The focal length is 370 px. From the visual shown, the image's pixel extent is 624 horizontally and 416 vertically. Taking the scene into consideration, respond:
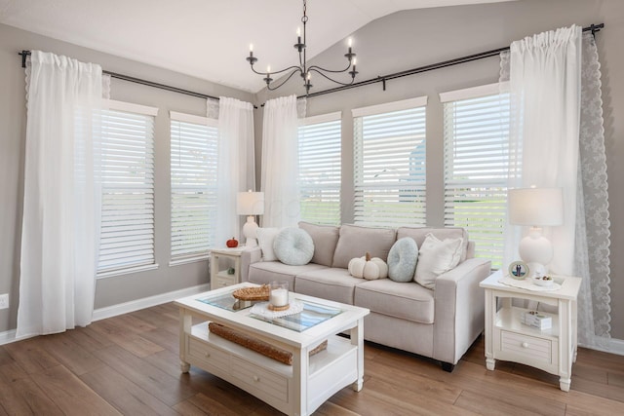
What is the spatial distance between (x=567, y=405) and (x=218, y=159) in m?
4.03

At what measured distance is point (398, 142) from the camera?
386 centimetres

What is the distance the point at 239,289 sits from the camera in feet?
8.75

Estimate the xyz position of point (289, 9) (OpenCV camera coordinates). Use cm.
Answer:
(-22, -194, 357)

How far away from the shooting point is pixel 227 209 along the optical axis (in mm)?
4648

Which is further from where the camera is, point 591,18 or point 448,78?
point 448,78

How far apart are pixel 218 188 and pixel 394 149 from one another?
86.3 inches

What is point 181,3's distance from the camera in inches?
126

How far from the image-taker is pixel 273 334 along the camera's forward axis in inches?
76.7

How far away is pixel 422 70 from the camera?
11.9 ft

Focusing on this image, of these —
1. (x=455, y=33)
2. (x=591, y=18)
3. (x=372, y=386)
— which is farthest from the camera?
(x=455, y=33)

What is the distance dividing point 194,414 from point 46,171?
7.98 feet

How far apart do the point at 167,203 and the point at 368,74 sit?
2.67 metres

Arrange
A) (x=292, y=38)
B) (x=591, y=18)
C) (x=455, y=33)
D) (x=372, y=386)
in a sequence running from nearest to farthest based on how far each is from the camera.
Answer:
(x=372, y=386)
(x=591, y=18)
(x=455, y=33)
(x=292, y=38)

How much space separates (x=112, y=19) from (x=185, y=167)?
1.64 metres

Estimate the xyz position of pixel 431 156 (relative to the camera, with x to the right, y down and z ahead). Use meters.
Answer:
(1.18, -0.51, 3.61)

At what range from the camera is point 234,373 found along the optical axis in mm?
2203

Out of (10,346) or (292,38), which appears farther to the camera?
(292,38)

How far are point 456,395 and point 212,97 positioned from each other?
4.04 m

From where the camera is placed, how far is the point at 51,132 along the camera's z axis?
3.16m

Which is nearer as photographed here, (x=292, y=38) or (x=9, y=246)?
(x=9, y=246)

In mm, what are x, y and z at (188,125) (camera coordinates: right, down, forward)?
(-1472, -989, 4379)

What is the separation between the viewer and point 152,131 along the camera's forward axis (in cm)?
403
